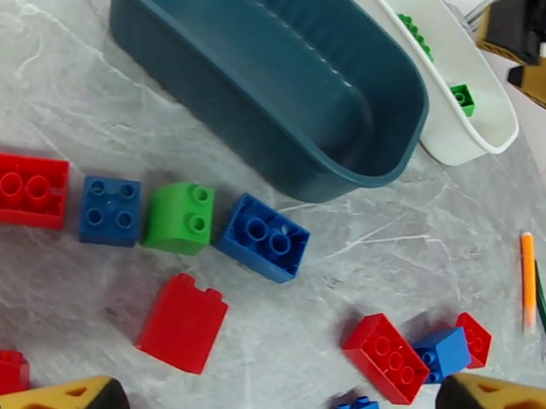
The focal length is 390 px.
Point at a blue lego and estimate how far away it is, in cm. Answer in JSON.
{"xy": [260, 238], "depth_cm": 22.0}
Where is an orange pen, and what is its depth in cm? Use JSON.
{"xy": [528, 240], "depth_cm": 40.9}
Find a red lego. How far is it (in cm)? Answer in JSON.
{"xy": [14, 189], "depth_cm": 16.2}
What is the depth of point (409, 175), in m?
0.338
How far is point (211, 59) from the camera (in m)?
0.186
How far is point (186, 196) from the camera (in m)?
0.195
